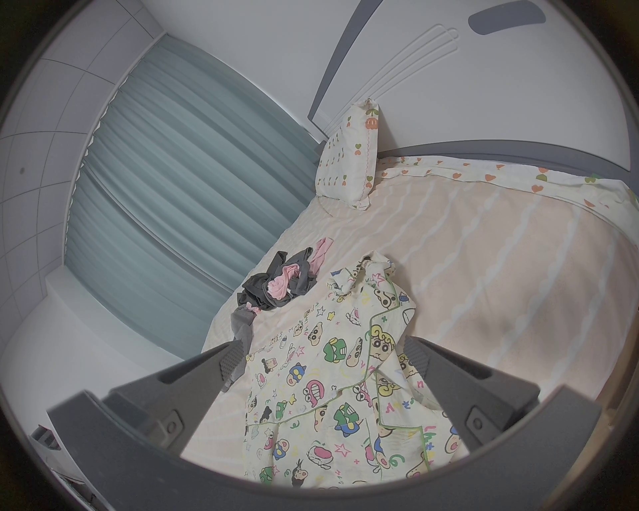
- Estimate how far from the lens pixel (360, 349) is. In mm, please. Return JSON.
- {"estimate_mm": 260}
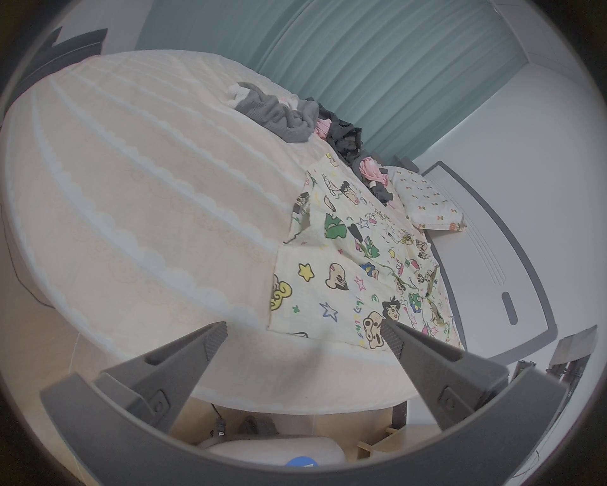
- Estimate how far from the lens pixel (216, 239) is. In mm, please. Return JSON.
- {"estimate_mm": 141}
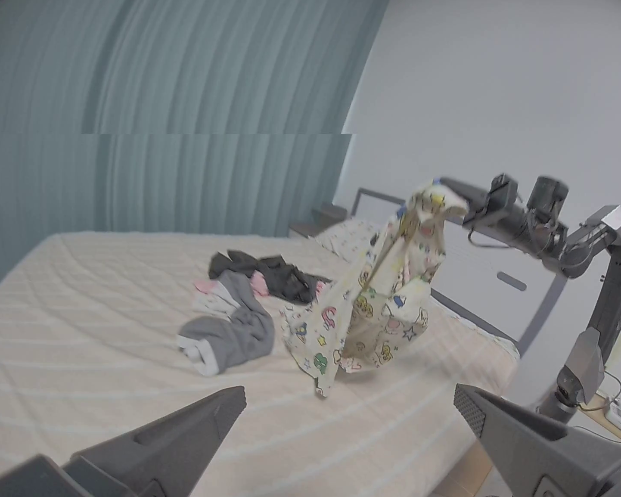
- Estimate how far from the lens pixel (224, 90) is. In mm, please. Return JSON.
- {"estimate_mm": 1266}
